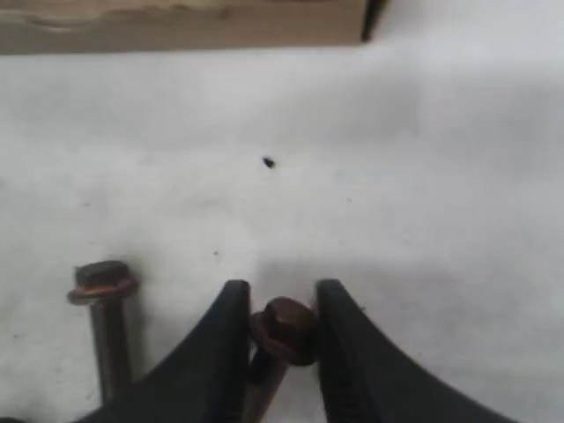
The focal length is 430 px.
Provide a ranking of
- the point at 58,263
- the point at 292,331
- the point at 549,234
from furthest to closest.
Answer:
the point at 58,263
the point at 549,234
the point at 292,331

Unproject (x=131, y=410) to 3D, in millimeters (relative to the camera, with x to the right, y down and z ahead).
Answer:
(-22, 31, 63)

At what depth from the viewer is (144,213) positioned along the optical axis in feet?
0.49

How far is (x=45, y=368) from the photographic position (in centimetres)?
15.6

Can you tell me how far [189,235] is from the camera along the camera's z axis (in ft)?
0.49

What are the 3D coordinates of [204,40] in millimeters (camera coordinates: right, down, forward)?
(-25, -48, 138)

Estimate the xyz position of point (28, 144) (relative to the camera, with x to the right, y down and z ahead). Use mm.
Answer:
(-90, -17, 155)

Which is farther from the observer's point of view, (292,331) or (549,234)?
(549,234)

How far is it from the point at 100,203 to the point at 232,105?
0.06m

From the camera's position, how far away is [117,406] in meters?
0.06

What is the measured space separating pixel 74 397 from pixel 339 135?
13.0cm

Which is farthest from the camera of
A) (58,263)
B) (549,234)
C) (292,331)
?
(58,263)

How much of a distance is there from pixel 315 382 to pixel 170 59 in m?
0.12

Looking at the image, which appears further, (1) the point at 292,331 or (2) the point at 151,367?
(2) the point at 151,367

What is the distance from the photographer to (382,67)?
0.14 meters

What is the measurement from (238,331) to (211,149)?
71 mm

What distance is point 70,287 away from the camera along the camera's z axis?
0.15 meters

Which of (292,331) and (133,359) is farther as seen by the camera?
(133,359)

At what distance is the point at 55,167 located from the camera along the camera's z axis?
0.15m

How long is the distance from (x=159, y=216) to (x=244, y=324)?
0.06 metres

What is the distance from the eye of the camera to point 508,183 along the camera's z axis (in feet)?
0.44

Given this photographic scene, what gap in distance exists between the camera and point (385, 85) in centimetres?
13.8

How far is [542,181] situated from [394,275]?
0.05 metres
